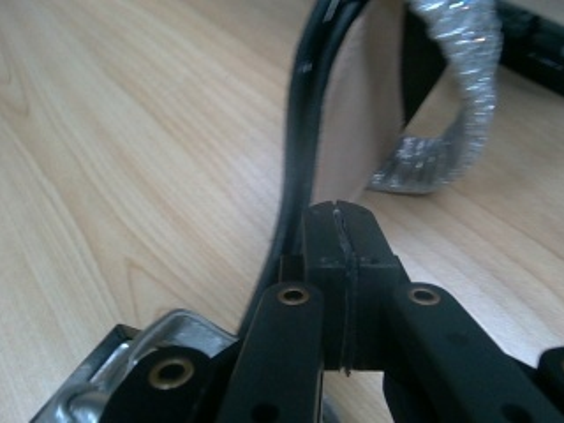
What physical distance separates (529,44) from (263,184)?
15.4 cm

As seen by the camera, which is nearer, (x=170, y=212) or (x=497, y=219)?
(x=497, y=219)

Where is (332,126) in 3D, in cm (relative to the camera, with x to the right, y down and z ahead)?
(1.7, -2.8, 12.4)

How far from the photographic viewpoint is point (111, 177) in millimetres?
213

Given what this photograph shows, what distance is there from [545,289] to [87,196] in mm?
221

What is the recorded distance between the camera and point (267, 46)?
240 millimetres

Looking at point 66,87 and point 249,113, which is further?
point 66,87

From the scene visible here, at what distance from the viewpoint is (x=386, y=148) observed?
172 mm

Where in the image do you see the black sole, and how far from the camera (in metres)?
(304,106), 0.116 metres

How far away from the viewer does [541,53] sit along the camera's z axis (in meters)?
0.185

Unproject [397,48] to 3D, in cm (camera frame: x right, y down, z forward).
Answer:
(4.3, -6.0, 13.8)

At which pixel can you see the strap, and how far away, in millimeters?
(476, 89), 116 millimeters

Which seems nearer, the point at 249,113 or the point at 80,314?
the point at 80,314

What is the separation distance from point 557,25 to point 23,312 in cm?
29.8

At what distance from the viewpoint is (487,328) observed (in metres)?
0.143

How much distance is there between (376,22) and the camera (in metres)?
0.118

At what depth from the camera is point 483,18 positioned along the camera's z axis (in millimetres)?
112

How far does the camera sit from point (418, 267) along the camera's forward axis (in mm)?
159

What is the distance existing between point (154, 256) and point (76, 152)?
8.9 centimetres
